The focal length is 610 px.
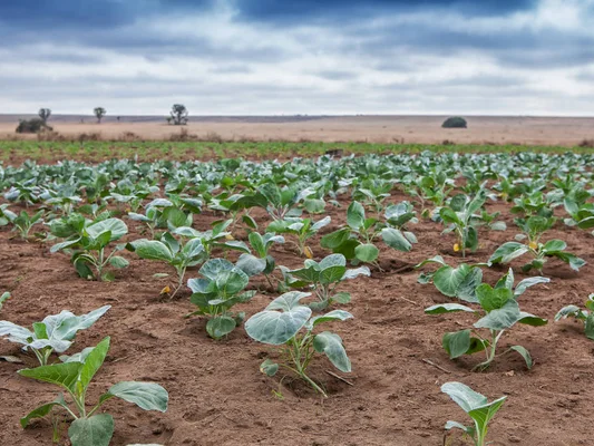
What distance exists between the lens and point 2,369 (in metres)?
2.70

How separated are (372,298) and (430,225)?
306cm

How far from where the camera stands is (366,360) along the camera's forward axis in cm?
278

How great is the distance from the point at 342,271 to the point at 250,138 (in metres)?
37.8

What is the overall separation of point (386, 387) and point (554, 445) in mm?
696

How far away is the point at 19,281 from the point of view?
4.15 meters

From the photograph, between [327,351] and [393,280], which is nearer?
[327,351]

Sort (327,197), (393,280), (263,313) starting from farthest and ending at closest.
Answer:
1. (327,197)
2. (393,280)
3. (263,313)

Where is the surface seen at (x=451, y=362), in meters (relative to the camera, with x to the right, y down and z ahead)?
(0.69, 0.63, 2.76)

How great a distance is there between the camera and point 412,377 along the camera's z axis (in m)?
2.58

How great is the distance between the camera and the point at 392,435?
2.08 m

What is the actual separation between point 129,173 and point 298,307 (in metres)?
8.57

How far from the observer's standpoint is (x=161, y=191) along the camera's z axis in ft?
32.9

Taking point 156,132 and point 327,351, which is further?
point 156,132

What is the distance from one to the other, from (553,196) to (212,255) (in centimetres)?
387

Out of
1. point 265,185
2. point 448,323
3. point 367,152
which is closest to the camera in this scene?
point 448,323

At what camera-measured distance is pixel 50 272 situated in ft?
14.4

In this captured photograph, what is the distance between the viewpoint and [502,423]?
2134 millimetres

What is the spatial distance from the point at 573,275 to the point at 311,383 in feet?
9.03

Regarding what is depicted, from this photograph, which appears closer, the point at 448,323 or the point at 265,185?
the point at 448,323

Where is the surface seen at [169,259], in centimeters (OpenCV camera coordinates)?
(-72, 21, 348)

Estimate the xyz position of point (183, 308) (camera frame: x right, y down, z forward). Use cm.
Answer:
(-66, 50, 358)

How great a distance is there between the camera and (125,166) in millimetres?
11433
